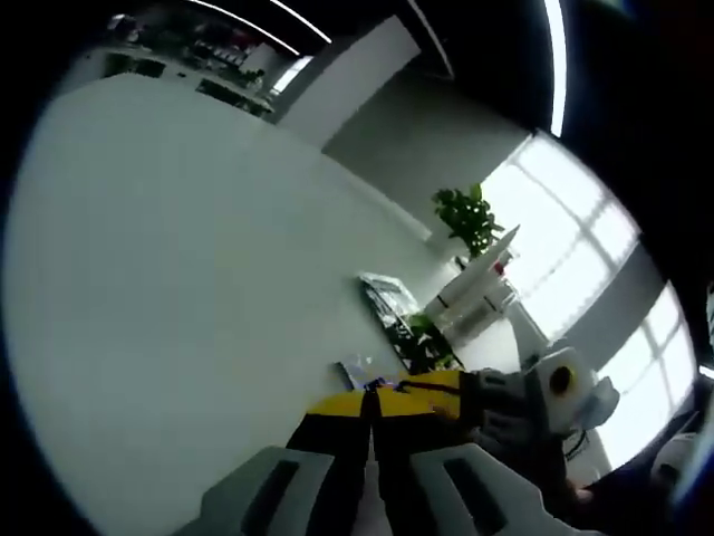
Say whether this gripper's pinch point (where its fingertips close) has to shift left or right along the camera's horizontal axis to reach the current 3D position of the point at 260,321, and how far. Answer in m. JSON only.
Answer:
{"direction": "left", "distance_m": 0.063}

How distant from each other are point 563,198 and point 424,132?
186.7 centimetres

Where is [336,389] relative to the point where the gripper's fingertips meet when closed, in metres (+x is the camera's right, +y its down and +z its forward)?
(-0.017, 0.016, 0.011)

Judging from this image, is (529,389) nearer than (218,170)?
Yes

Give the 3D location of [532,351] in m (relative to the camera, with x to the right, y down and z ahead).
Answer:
(1.643, 0.693, 1.870)

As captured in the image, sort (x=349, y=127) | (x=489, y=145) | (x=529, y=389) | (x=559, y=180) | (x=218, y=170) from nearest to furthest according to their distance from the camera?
(x=529, y=389)
(x=218, y=170)
(x=559, y=180)
(x=489, y=145)
(x=349, y=127)

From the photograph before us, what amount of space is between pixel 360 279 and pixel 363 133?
3.49 metres

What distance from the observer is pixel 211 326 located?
0.341 feet

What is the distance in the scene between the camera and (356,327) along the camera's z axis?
0.652 feet

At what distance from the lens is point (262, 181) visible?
0.28m

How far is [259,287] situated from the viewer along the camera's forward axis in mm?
151

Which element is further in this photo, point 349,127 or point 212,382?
point 349,127

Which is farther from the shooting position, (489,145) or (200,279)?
(489,145)

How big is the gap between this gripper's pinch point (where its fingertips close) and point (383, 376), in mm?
55

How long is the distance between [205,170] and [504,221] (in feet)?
8.36

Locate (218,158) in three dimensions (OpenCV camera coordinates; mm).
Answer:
(-200, -165, 238)

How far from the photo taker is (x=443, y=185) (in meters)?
2.43

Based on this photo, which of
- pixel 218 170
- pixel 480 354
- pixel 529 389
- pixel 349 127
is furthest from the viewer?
pixel 349 127

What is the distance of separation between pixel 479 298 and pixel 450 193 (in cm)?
84.0

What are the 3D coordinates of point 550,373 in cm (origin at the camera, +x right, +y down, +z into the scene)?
(15.9, 8.0, 14.9)

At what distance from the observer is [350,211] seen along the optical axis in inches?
19.18

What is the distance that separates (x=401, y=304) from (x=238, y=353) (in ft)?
0.70

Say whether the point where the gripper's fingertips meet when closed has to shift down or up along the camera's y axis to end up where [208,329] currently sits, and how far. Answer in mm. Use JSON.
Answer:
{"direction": "up", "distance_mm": 25}

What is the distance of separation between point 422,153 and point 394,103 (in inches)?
43.82

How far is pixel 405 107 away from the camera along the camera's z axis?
8.751 feet

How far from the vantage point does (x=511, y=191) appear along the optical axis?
2.06 metres

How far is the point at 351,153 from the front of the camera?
3.07 meters
